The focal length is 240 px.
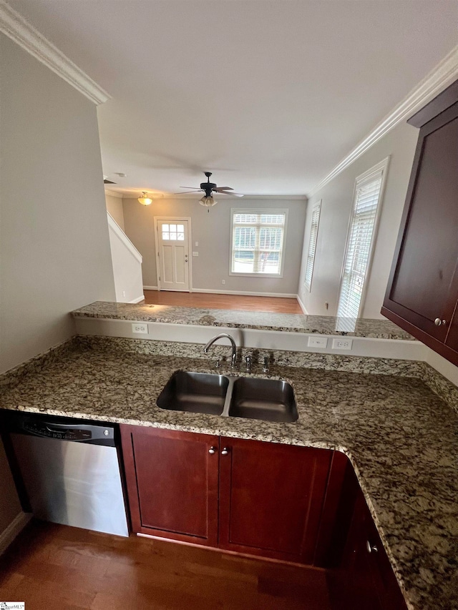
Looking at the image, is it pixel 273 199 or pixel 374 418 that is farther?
pixel 273 199

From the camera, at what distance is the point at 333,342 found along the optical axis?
1515mm

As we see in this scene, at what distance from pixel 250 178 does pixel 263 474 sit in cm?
446

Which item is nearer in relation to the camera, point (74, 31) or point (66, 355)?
point (74, 31)

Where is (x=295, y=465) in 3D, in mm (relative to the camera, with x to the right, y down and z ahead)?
(303, 729, 1095)

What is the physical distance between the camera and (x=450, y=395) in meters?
1.24

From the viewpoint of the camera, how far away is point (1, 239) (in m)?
1.19

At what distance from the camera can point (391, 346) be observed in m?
1.48

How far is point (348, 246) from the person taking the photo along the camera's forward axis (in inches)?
119

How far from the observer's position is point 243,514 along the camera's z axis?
1.23 m

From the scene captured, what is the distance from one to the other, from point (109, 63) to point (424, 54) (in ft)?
5.78

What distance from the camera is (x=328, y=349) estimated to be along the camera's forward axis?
1.53 m

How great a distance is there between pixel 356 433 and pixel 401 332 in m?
0.75

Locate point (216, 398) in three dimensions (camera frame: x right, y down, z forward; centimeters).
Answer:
(-8, 60, 154)

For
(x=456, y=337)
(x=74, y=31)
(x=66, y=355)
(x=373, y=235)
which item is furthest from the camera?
(x=373, y=235)

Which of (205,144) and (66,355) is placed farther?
(205,144)

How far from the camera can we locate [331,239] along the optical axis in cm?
381

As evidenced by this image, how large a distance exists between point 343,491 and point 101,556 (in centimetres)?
139

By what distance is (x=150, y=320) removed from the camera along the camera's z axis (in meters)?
1.65

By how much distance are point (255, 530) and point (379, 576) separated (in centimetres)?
67

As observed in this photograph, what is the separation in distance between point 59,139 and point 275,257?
5599 millimetres

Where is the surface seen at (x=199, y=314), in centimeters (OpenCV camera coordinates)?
(-22, 7, 175)

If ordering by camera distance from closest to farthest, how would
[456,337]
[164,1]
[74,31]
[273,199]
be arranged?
[456,337], [164,1], [74,31], [273,199]
